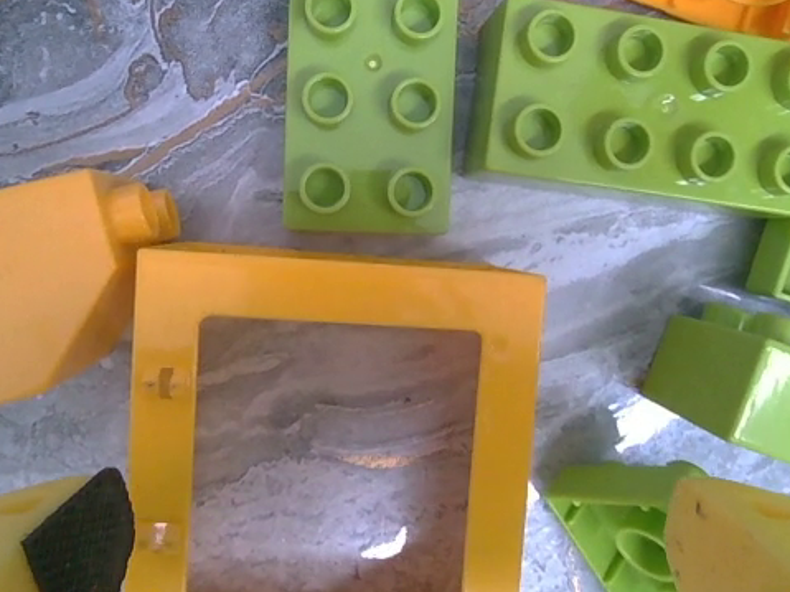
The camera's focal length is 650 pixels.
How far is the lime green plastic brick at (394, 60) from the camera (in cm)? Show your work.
Physical span ~ 3.1 cm
Endpoints: (288, 56), (455, 63)
Span in pixels = sqrt((455 - 288)**2 + (63 - 56)**2) = 167 px
Depth = focal length * physical span / span in pixels = 650 * 3.1 / 167 = 12.1 cm
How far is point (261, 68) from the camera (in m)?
0.13
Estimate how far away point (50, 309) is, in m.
0.10
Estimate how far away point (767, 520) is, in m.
0.07
